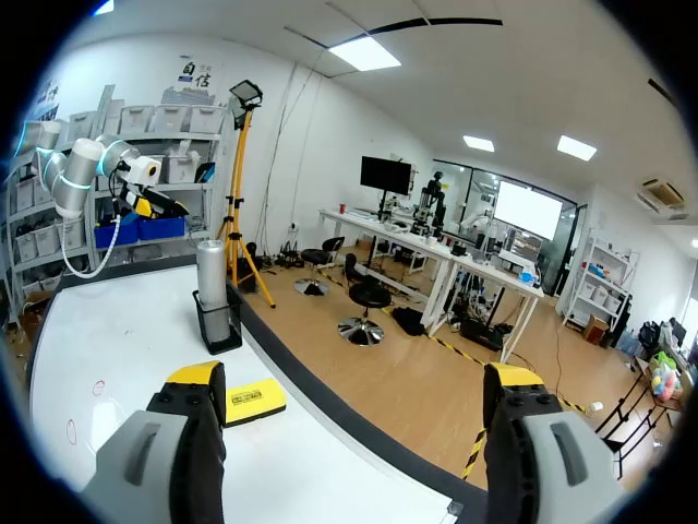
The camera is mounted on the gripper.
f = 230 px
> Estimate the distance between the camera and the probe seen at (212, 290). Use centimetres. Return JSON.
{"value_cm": 32}
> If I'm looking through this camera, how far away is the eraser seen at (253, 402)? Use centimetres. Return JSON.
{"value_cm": 26}
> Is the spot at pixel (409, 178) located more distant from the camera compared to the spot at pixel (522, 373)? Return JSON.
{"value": true}
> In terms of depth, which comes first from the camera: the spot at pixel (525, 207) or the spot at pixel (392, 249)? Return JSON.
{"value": "spot at pixel (525, 207)"}
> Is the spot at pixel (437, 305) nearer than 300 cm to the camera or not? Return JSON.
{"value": true}
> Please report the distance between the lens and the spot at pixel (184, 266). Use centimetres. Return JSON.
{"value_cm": 60}
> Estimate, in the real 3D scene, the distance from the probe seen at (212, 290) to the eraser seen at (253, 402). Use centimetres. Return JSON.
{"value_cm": 19}
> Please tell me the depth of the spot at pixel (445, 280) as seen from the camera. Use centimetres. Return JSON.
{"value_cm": 186}
